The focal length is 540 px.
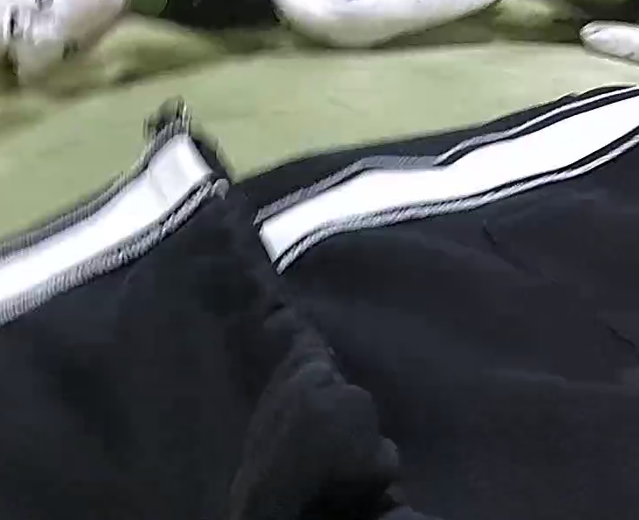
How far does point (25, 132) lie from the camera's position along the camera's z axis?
57.9cm

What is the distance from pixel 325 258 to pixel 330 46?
19.67 inches

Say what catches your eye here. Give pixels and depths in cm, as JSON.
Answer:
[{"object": "green bed", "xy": [33, 162], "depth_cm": 45.4}]

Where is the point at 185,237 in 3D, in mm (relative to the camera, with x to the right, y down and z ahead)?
(-46, -9, 185)

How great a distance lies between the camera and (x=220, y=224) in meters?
0.185

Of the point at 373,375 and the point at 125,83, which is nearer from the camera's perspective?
the point at 373,375

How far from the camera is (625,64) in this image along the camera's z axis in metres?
0.552

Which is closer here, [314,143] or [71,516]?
[71,516]

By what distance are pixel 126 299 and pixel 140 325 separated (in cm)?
1.4

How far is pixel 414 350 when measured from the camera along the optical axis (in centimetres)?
15.6

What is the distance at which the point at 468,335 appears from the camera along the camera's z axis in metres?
0.165

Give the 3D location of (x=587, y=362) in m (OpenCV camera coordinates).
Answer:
(0.083, 0.026, 0.151)

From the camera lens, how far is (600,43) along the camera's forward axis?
0.582 meters

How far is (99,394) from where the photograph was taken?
0.473 feet

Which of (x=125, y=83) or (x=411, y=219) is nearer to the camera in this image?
(x=411, y=219)

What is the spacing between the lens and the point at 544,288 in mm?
182

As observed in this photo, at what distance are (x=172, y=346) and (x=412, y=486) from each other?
0.080 m

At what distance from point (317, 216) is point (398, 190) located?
42mm
